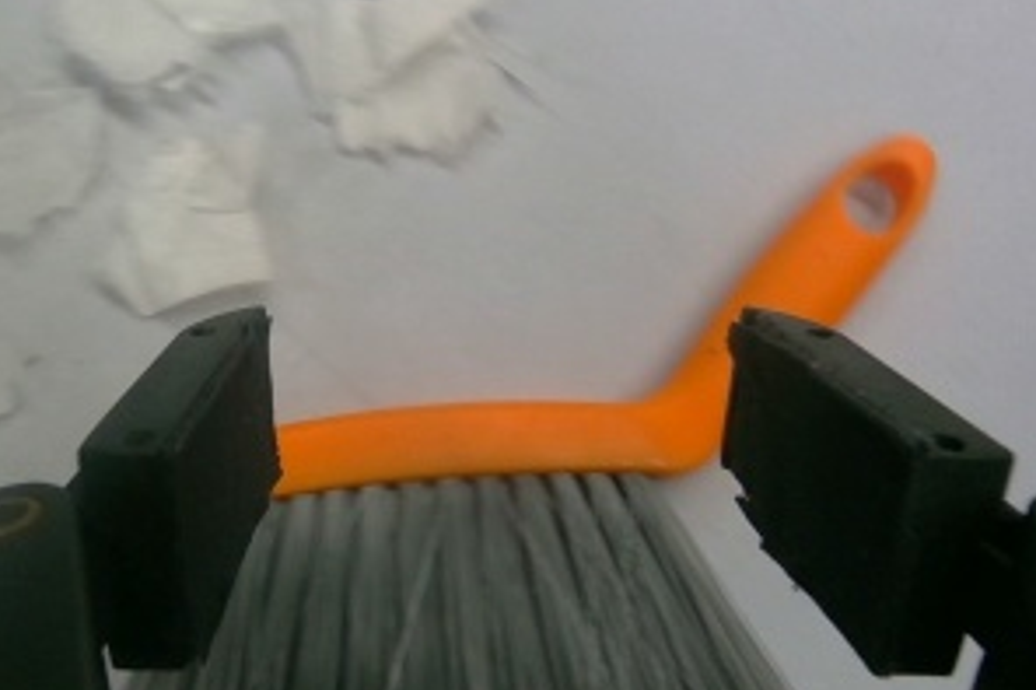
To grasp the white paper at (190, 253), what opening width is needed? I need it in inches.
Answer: 1.3 in
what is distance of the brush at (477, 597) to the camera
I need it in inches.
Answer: 6.2 in
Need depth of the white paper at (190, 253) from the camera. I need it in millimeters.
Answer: 184 mm
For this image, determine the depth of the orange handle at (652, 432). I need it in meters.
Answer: 0.167 m
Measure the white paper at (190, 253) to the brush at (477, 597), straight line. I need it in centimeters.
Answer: 10.3 cm
